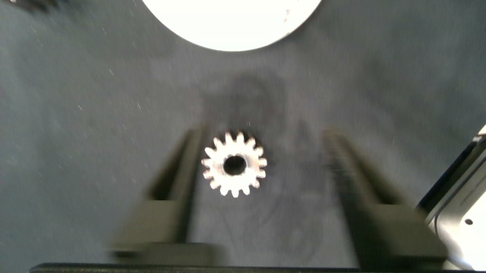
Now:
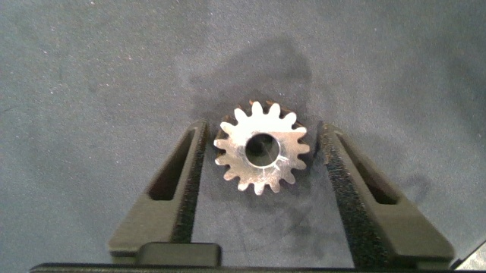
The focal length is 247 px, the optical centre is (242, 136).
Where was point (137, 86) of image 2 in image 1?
[145, 126]
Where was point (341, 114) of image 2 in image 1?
[291, 134]
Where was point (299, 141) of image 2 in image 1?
[259, 157]
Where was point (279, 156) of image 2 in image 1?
[247, 169]
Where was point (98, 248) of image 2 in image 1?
hidden
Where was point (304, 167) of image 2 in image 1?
[264, 175]
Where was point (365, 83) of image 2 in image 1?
[306, 111]
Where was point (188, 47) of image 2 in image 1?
[179, 97]
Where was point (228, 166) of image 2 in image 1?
[212, 178]
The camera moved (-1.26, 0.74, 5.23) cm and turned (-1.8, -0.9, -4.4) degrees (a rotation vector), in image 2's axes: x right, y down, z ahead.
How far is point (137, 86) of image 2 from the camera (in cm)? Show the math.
Same point in image 1: (145, 126)
Lens distortion: small
Corrected for the turn = (145, 126) rotated by (1.8, 0.9, 4.4) degrees = (151, 111)
Shift in y = 111 - 86 = 25 px
Pixels from centre = 111 - 136 = -25 px
Depth = (focal length * move down - pixels from centre * move ahead) / shift = (247 * 0.74 - (-25) * 5.23) / 25 = (182.78 - (-130.75)) / 25 = 313.53 / 25 = 12.5 cm
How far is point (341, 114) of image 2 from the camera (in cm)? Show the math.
Same point in image 1: (291, 134)
Lens distortion: small
Corrected for the turn = (291, 134) rotated by (1.8, 0.9, 4.4) degrees = (295, 130)
Shift in x = 295 - 341 = -46 px
Pixels from centre = 295 - 242 = 53 px
Depth = (focal length * move right - pixels from centre * move ahead) / shift = (247 * (-1.26) - 53 * 5.23) / (-46) = (-311.22 - 277.19) / (-46) = -588.41 / (-46) = 12.8 cm
